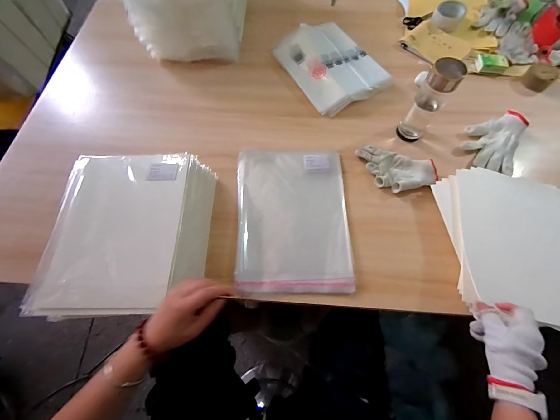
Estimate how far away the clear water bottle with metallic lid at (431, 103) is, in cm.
57.9
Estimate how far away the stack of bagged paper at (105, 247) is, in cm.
50.5
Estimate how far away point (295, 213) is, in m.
0.555
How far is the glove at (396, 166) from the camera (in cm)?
60.1
